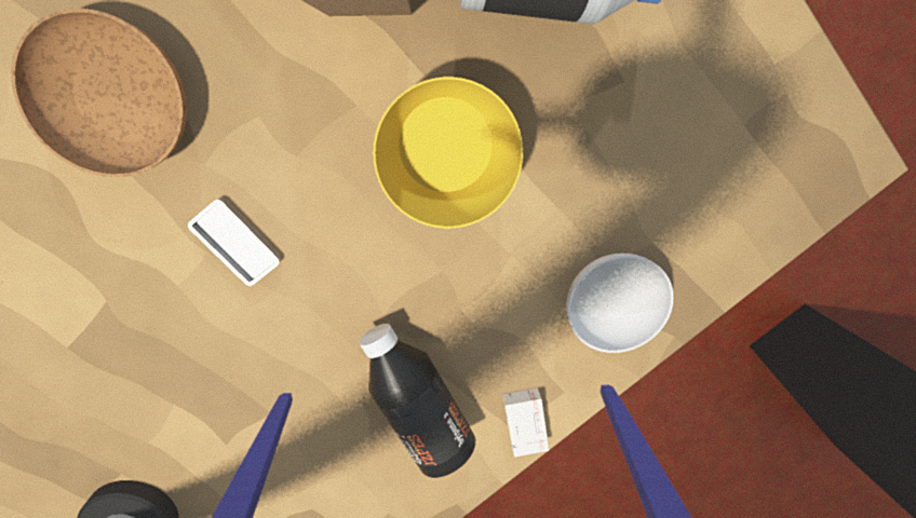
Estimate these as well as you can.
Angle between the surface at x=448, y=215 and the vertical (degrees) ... 11°
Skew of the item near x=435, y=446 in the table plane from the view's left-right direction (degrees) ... 64°
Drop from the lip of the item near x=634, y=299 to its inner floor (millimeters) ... 28 millimeters
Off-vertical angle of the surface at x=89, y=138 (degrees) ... 55°
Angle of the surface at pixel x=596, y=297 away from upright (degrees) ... 90°
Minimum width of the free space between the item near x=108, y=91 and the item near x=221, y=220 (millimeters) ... 46 millimeters
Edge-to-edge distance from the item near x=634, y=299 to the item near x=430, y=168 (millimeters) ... 103 millimeters
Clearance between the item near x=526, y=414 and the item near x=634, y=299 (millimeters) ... 73 millimeters
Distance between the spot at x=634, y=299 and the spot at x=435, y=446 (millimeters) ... 224 millimeters
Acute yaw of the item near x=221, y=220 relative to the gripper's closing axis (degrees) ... 53°
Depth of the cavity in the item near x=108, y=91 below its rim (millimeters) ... 28 millimeters
